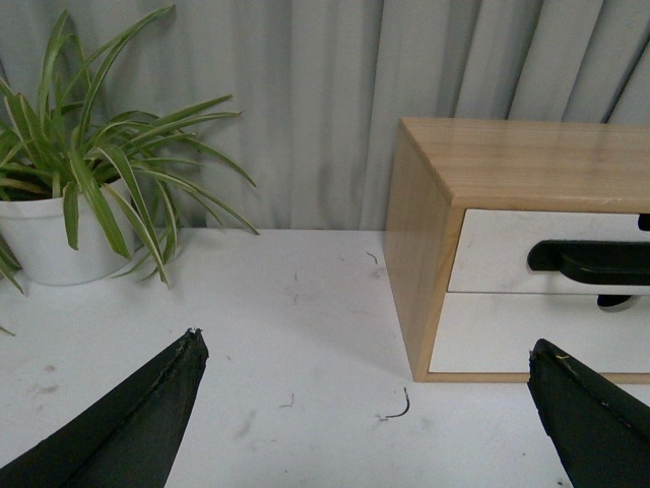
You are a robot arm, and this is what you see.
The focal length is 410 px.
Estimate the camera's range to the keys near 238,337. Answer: I can't tell, because I don't see any keys.
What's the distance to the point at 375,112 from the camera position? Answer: I'd say 22.4 inches.
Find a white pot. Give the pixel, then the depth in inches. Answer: 51,239, 19.3 inches
